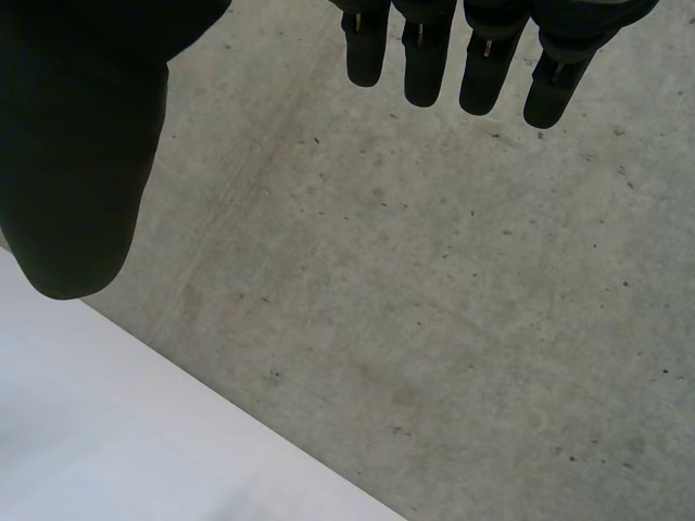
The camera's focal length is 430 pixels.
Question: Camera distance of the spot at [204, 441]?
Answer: 0.539 m

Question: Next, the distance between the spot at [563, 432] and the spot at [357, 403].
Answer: 0.299 m

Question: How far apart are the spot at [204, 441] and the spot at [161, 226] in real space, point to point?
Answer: 0.350 m

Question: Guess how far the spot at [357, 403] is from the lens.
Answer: 0.652 m

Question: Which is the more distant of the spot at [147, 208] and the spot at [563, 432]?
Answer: The spot at [147, 208]

